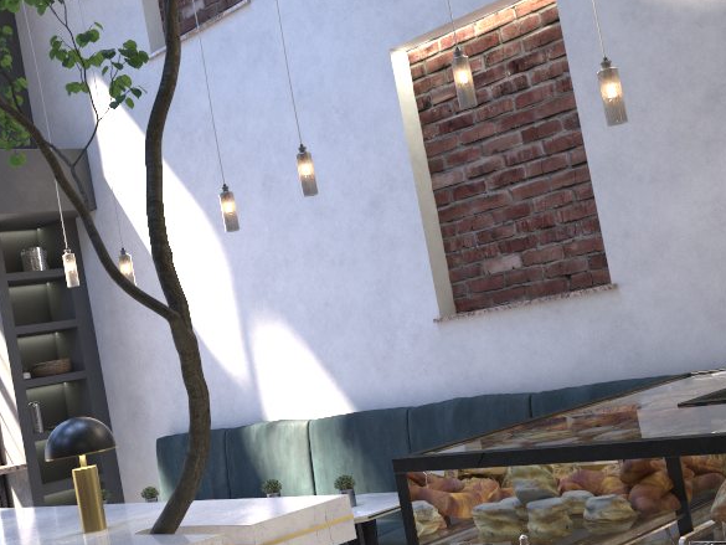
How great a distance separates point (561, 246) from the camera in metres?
5.92

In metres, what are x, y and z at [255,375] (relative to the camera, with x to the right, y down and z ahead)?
(-0.75, 0.71, 7.58)

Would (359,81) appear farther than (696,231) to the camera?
Yes

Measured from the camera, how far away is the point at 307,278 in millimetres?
7120

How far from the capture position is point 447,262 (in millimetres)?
6481

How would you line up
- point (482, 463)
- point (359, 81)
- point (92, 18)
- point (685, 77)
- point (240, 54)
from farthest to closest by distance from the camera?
point (92, 18)
point (240, 54)
point (359, 81)
point (685, 77)
point (482, 463)

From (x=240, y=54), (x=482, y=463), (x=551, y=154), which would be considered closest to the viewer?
(x=482, y=463)

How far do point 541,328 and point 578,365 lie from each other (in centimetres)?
29

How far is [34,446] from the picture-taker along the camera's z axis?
27.6 ft

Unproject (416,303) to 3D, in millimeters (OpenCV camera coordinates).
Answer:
(311, 183, 6478)

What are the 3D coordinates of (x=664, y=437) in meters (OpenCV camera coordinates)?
(0.50, 0.27, 1.83)

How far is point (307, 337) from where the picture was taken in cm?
717

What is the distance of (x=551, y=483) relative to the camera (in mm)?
1981

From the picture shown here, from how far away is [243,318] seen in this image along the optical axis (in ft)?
25.0

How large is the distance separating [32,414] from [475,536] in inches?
279

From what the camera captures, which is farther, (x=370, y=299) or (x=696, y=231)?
(x=370, y=299)

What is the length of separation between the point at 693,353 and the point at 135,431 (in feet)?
16.0

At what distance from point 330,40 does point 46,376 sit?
3.81 metres

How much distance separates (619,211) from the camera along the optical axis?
549cm

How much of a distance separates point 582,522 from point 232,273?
5873 mm

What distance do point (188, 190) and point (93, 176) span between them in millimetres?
1256

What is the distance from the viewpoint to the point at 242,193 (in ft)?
24.6
